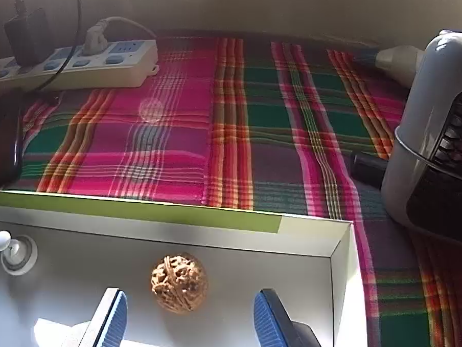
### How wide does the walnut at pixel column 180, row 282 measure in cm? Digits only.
3

